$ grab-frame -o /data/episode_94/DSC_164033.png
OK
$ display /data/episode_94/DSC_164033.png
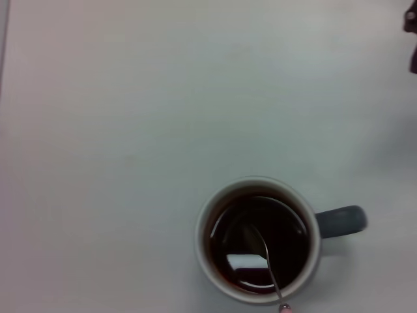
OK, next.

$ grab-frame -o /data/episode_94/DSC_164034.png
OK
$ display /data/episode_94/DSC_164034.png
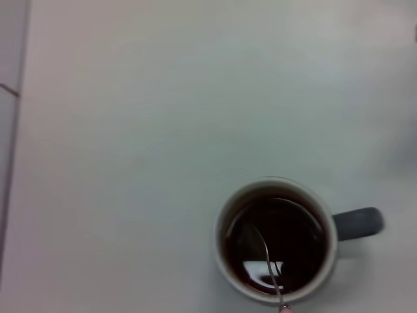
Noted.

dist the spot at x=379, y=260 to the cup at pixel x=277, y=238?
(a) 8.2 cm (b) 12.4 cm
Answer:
a
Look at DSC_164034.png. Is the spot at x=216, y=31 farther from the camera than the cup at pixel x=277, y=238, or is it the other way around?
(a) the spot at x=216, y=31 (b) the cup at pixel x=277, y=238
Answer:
a
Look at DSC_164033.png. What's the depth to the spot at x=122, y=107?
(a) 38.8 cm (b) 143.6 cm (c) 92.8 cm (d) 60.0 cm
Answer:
a
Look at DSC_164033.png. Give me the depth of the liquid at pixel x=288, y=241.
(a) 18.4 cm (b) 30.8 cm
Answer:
b
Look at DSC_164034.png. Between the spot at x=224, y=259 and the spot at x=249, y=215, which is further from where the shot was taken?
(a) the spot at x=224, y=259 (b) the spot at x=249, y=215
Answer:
b
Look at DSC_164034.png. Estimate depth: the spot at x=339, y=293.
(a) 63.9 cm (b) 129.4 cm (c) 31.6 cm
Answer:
c
